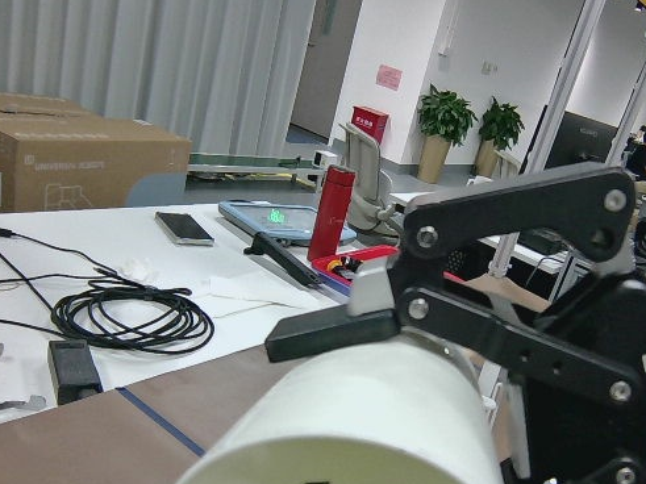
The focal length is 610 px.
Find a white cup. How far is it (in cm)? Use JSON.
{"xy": [382, 420], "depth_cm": 12.7}
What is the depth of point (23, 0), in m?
2.959
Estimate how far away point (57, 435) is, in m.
0.576
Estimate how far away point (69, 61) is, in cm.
325.3
